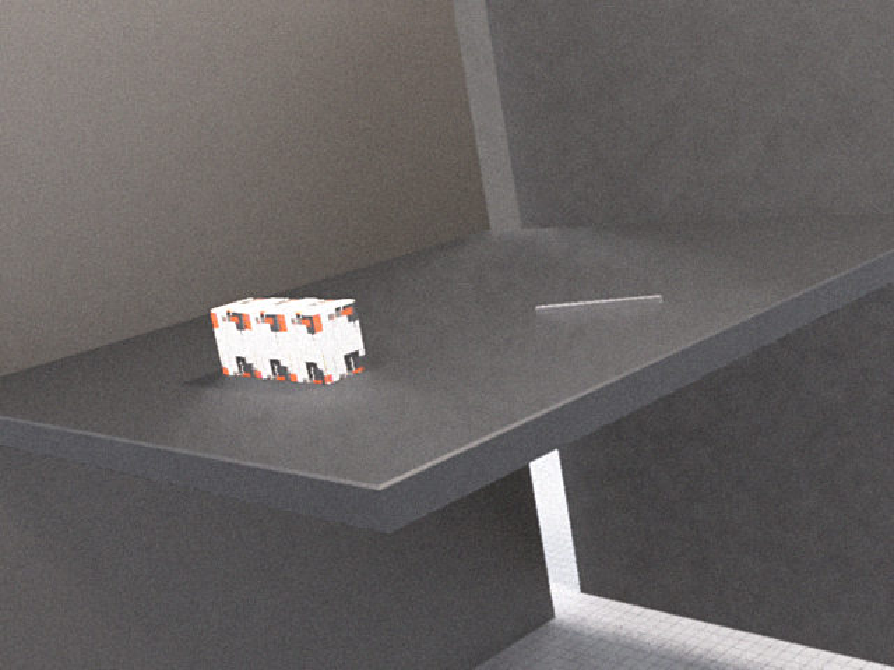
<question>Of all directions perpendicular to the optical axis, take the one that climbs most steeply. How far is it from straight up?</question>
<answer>Around 12°</answer>
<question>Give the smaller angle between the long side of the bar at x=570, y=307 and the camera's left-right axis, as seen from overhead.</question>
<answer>Around 22°</answer>
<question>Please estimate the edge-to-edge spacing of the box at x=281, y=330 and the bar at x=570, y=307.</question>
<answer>Around 18 cm</answer>
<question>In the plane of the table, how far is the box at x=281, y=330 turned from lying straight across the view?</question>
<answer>Around 46°</answer>
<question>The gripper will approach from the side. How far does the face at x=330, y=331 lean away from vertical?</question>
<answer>Around 0°</answer>
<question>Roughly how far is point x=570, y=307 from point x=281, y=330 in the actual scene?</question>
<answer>Around 26 cm</answer>
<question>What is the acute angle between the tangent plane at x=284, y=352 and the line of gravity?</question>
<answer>Around 0°</answer>
